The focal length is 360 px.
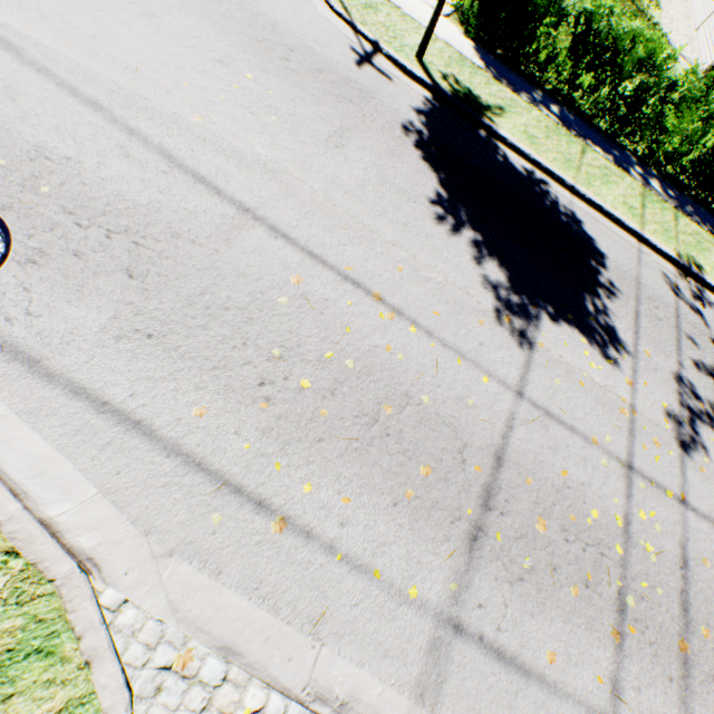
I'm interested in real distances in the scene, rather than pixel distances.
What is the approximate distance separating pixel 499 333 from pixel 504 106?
607 centimetres

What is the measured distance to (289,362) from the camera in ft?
12.3

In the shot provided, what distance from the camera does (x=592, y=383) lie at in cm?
518

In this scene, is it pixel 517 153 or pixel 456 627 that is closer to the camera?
pixel 456 627

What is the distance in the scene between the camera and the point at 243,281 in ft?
13.1

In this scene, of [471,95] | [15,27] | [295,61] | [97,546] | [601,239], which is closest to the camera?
[97,546]

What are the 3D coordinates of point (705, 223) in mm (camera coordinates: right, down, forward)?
(8621, -3297, 8828)

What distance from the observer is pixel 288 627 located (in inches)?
111

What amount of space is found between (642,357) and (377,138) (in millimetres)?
5654

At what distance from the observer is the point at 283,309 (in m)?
4.00

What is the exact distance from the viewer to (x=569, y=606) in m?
3.63

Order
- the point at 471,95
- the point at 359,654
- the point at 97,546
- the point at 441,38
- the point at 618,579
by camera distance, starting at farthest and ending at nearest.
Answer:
the point at 441,38
the point at 471,95
the point at 618,579
the point at 359,654
the point at 97,546

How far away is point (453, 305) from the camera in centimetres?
491

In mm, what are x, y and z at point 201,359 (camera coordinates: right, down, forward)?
(-1512, 27, 3469)

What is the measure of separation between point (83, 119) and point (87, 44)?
1.49 m

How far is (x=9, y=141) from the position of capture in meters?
3.77

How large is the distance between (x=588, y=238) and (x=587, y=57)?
563cm

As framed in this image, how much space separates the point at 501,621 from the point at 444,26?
38.7 ft

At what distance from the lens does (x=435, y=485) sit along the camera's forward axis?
12.2 ft

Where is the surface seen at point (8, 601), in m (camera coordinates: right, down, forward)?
(-2.27, 1.59, 2.32)

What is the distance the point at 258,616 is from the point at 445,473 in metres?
2.15

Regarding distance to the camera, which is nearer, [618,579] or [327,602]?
[327,602]

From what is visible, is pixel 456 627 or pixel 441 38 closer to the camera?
pixel 456 627
